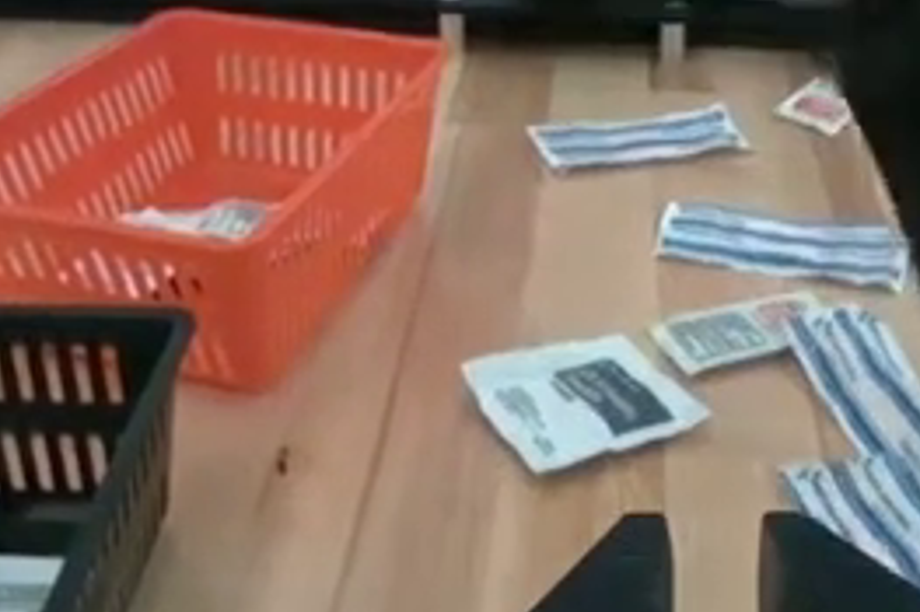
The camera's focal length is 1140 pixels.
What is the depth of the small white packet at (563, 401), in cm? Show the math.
Real size: about 5.4 cm
Endpoints: (492, 422), (660, 373)
Size in the image = sqrt((660 - 492)^2 + (422 - 373)^2) = 175 px
Depth = focal length * real size / size in the image = 1140 * 5.4 / 175 = 35.2 cm
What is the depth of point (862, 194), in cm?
44.5
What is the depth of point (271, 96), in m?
0.425
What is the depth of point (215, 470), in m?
0.301
